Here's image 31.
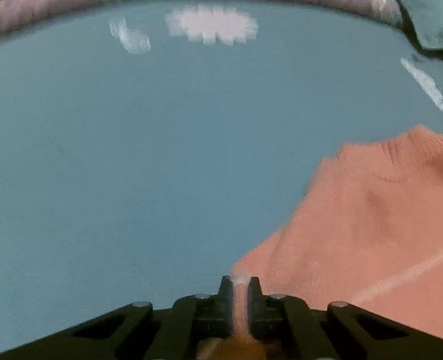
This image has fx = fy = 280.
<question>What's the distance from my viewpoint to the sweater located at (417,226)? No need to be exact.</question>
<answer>About 8 in</answer>
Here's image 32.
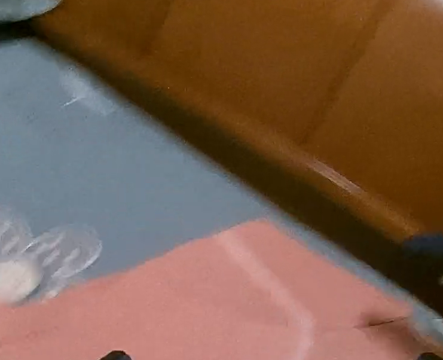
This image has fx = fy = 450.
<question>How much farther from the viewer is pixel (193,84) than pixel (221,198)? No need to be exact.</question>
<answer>About 3 in</answer>
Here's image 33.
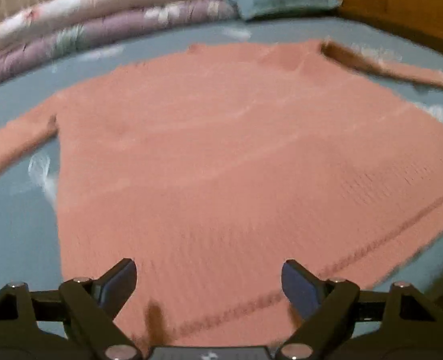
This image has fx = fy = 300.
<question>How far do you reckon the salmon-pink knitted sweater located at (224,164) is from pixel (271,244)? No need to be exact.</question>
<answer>About 4 in</answer>
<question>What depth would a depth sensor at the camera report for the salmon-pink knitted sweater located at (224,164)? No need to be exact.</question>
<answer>About 11 in</answer>
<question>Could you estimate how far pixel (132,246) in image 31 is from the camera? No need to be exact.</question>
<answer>About 8 in</answer>
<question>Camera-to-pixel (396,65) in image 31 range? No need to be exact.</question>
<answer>About 17 in</answer>
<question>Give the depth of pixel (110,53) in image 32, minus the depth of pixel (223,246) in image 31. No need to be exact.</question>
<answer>15 in</answer>
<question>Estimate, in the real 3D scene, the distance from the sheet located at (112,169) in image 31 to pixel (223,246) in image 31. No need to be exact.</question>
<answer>About 5 in</answer>
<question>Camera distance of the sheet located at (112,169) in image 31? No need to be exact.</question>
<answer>About 9 in</answer>
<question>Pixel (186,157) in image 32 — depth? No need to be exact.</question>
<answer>About 21 in</answer>
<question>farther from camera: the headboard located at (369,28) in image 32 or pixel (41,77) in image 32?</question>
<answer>Pixel (41,77) in image 32</answer>
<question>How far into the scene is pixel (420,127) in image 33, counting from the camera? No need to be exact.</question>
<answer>About 12 in</answer>
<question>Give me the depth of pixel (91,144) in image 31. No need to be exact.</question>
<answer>About 10 in</answer>
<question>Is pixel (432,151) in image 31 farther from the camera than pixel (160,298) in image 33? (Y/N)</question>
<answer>Y</answer>
